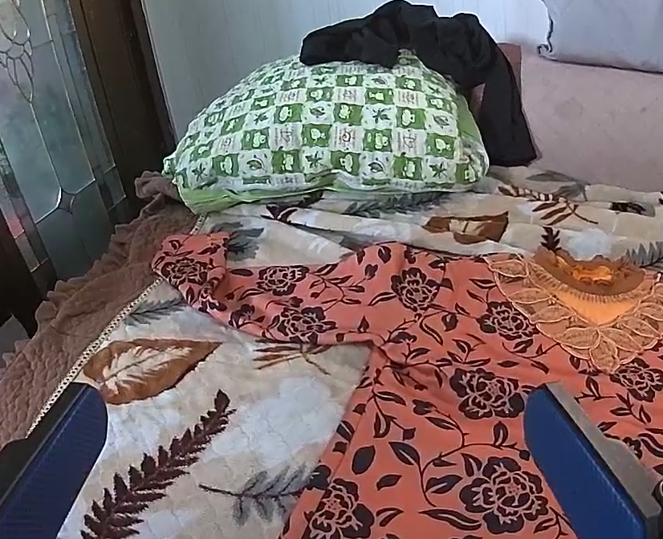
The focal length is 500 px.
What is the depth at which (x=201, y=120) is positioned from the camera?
31.61 inches

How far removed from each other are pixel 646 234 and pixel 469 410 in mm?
427

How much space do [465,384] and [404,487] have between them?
124mm

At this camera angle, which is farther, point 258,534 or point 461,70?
point 461,70

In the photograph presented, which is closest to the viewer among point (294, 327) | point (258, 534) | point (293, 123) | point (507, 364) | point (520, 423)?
point (258, 534)

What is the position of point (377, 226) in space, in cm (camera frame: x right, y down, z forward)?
(6.6, -6.2, 70.2)

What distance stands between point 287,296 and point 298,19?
0.77m

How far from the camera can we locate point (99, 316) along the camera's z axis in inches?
24.35

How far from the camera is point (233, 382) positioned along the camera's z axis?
50.9 cm

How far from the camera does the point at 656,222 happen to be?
0.65 metres

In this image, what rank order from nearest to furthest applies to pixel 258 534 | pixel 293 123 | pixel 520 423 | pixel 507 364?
pixel 258 534 < pixel 520 423 < pixel 507 364 < pixel 293 123

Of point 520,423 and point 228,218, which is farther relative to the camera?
point 228,218

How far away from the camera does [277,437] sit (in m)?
0.45

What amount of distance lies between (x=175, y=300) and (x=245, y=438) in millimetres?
261

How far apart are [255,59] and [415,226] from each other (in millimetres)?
742

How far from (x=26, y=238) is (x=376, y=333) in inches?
32.63

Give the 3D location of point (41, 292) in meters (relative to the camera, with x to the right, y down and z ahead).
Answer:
(-0.652, 0.060, 0.974)

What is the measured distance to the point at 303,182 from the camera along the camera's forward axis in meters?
0.75

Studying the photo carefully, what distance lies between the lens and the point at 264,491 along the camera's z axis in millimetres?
401

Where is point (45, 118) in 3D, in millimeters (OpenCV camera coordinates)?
(-634, -330, 924)

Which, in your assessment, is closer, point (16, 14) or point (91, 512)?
point (91, 512)

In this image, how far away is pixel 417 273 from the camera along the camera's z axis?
608 millimetres

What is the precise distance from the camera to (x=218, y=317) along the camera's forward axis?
58.4 centimetres
